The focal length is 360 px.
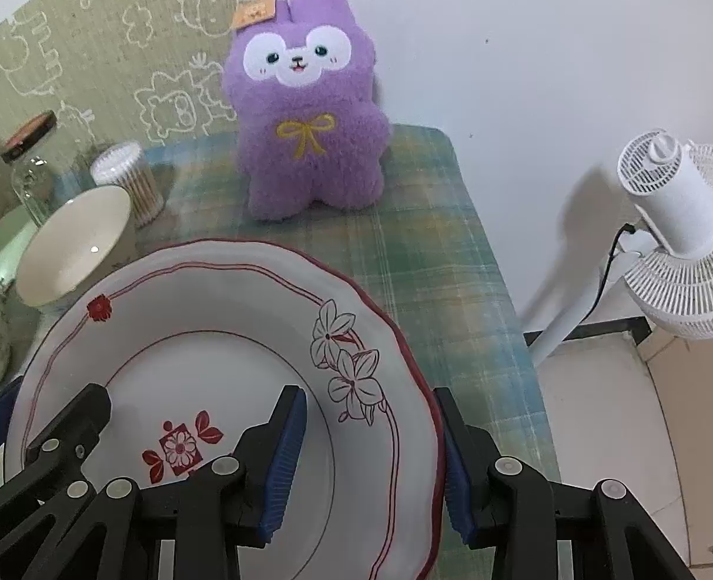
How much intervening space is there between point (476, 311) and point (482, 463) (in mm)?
184

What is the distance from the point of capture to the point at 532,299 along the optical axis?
76.5cm

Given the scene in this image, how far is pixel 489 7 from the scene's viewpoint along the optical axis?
0.913 ft

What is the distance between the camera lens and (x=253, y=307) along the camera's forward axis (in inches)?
5.20

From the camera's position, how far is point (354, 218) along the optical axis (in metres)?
0.303

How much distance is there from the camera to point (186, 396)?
0.418ft

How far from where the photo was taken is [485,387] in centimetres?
21.5

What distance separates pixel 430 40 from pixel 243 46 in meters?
0.196

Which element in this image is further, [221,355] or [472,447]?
[221,355]

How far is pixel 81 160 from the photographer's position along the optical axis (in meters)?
0.368

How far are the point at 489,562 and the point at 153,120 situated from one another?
522mm

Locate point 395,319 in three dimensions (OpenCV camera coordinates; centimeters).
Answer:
(2.6, 2.0, 24.6)

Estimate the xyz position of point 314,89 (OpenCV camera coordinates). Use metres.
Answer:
(-0.033, -0.155, 0.248)

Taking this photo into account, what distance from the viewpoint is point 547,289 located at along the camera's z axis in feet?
2.397

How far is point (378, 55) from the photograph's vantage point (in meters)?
0.329

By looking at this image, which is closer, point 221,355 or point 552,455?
point 221,355

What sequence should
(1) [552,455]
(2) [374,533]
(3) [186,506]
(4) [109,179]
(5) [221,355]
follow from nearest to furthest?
(3) [186,506] < (2) [374,533] < (5) [221,355] < (1) [552,455] < (4) [109,179]

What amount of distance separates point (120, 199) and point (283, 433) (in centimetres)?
25.9

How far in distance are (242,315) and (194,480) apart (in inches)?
3.01

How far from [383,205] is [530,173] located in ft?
0.977

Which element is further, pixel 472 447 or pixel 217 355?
pixel 217 355

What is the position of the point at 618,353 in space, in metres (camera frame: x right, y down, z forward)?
(0.871, 0.202, 0.963)

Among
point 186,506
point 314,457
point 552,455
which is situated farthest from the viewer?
point 552,455
